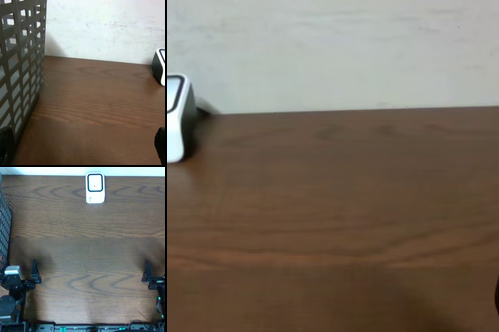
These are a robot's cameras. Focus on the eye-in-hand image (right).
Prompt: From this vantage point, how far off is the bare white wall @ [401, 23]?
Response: Approx. 541mm

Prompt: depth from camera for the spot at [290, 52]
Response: Approx. 553mm

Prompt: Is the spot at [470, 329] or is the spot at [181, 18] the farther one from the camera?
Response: The spot at [181, 18]

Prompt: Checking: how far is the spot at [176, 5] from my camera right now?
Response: Approx. 508mm

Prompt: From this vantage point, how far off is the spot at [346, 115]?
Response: Approx. 591mm

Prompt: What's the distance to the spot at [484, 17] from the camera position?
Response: Approx. 545mm

